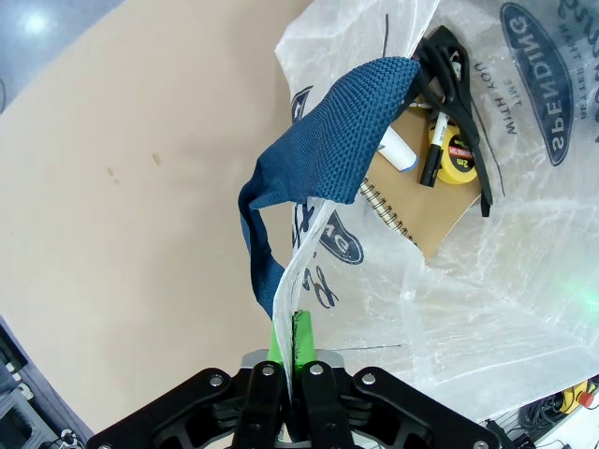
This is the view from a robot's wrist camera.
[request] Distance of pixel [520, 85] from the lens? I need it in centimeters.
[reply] 23.2
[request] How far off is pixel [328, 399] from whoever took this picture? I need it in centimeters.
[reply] 8.6
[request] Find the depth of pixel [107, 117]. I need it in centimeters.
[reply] 32.2
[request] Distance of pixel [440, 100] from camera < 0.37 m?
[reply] Yes
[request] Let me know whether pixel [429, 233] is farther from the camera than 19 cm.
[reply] Yes
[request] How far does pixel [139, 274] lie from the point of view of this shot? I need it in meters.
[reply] 0.360
